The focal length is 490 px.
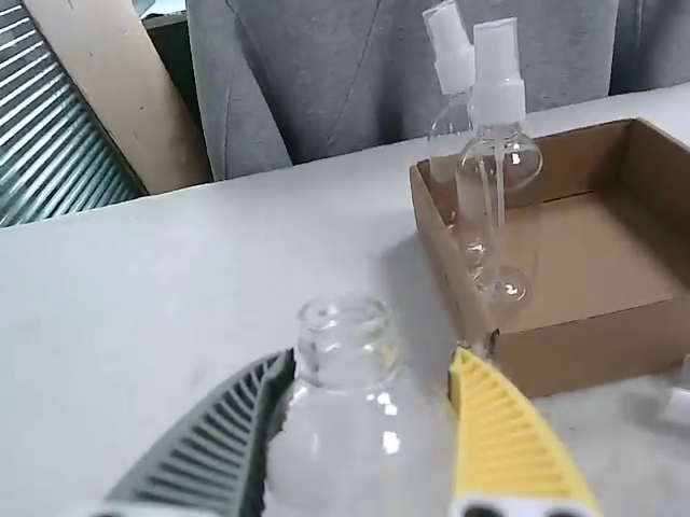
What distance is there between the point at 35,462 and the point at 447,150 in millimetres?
319

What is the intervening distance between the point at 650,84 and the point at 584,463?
0.48 metres

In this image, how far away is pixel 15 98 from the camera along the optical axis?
930 mm

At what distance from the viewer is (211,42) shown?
0.50 m

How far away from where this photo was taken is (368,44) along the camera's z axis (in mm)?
508

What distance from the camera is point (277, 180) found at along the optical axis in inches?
20.90

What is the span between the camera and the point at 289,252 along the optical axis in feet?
1.37

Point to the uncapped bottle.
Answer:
(342, 427)

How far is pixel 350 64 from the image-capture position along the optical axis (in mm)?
522

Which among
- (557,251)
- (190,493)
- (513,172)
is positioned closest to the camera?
(190,493)

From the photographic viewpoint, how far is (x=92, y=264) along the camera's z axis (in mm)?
466

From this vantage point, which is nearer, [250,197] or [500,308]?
[500,308]

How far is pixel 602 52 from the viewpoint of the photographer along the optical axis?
0.52 m

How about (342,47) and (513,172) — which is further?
(342,47)

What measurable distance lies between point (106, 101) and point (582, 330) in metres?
1.29

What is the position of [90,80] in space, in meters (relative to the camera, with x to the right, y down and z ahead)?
(-0.616, -0.431, 1.171)

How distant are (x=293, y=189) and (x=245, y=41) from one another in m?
0.16

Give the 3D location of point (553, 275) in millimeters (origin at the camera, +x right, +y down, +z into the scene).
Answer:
(140, 10, 331)
